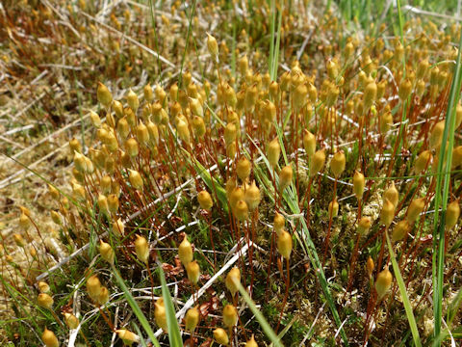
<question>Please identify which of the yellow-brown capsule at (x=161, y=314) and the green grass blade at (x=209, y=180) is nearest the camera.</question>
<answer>The yellow-brown capsule is closest.</answer>
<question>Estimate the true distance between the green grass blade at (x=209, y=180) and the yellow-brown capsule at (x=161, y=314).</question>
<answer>Approximately 4 centimeters.</answer>
